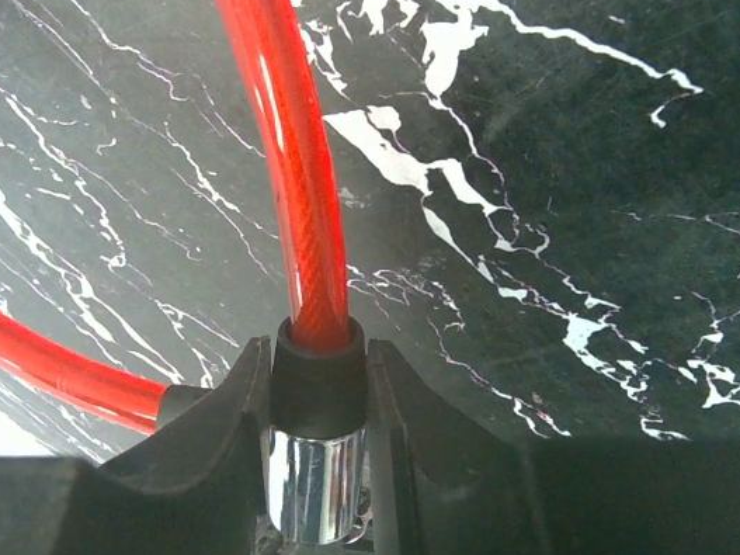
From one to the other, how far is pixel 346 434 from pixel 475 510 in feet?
0.297

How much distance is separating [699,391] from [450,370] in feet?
0.237

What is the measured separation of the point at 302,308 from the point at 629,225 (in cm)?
7.5

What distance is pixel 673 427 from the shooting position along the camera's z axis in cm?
18.0

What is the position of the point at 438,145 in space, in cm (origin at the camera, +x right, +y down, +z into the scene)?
(1.6, -3.1, 14.3)

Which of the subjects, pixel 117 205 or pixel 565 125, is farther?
pixel 117 205

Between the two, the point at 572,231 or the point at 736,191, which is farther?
the point at 572,231

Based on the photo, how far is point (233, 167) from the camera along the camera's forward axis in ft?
0.583

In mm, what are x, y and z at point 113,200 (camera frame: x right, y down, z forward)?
(-94, -28, 217)

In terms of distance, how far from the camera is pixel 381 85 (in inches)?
5.43

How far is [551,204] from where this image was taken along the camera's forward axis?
0.142m

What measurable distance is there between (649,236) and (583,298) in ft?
0.086

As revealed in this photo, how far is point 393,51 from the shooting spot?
0.429 feet

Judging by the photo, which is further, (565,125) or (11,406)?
(11,406)

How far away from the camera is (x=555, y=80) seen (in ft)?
0.399

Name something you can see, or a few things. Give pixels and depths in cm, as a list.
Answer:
- lock cylinder (316, 485): 14.6 cm

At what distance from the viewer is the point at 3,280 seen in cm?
31.7

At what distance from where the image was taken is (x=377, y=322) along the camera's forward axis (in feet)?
0.665
